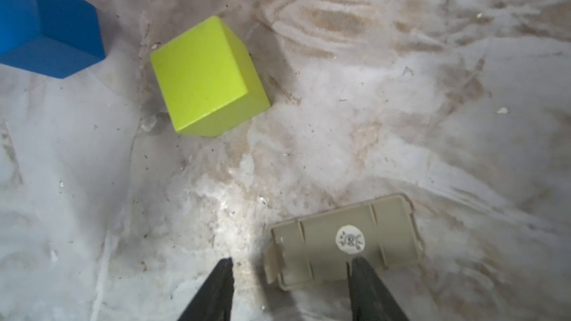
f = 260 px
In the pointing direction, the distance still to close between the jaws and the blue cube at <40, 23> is 2.1 inches.
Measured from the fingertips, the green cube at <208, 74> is 2.8 inches away.
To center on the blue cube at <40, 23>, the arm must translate left.
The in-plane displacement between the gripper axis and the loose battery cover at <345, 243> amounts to 0.9 inches to the right and 0.0 inches up.
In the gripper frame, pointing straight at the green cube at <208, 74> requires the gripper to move up.
